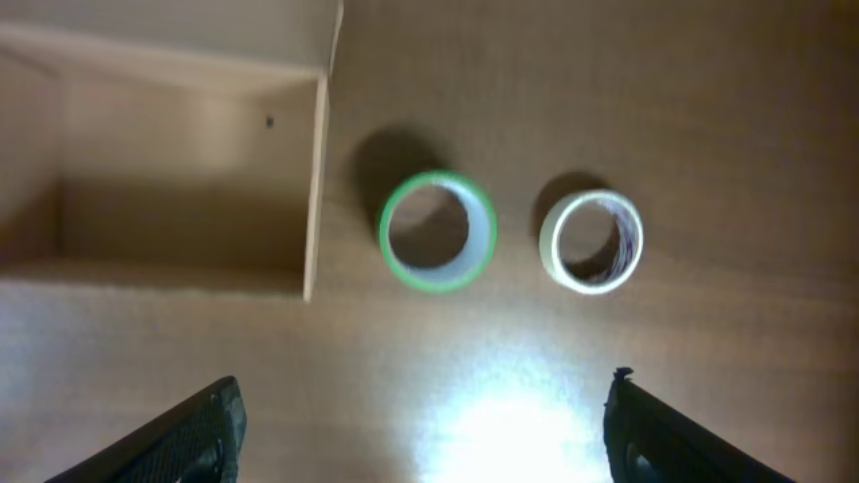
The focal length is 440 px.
**Question:** If I want the jaws centered on the box at [165, 93] vertically in the wrist view, how far up or down do I go? Use a full sentence.
**Answer:** According to the wrist camera, the box at [165, 93] sits relative to the claw's center line at 3.7 cm up.

**Question:** If I wanted my jaws lined up with the box at [165, 93], how far would I slide sideways? Use a full sentence.
**Answer:** The lateral shift required before the jaws line up with the box at [165, 93] is 19.5 cm to the left.

**Question:** So if I just push forward from here, do I pass within 5 cm of the green tape roll at [439, 279]?
**Answer:** No

**Question:** How far would my fingertips travel in a straight line to get to the white roll at [604, 282]? Use a full sentence.
**Answer:** From the fingertips, the distance to the white roll at [604, 282] comes to 34.5 cm.

